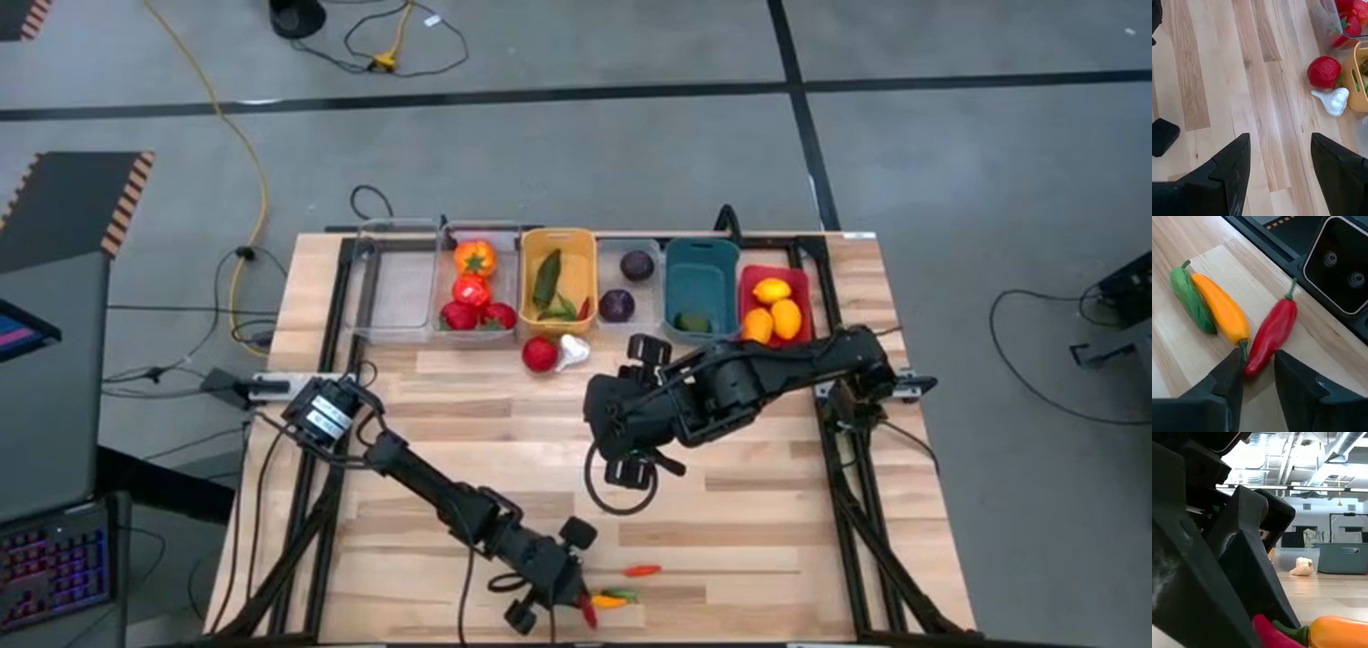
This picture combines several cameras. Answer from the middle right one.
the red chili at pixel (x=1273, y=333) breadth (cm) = 2
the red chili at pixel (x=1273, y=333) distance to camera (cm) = 11
